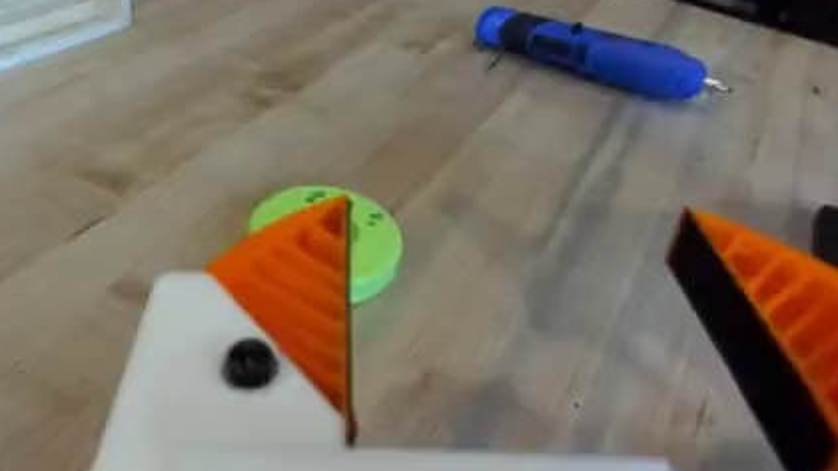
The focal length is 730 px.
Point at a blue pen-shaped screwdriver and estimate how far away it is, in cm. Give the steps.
Pixel: (591, 50)
Opposite edges: (475, 22), (720, 89)
Size in the image = √((720 − 475)² + (89 − 22)²) = 254 px
Physical size ≈ 24.0 cm
Depth = focal length × physical size / size in the image = 730 × 24.0 / 254 = 69.0 cm
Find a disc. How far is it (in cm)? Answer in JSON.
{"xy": [376, 248], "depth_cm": 41.4}
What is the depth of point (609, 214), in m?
0.509
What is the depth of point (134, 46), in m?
0.623
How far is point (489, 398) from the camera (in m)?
0.365
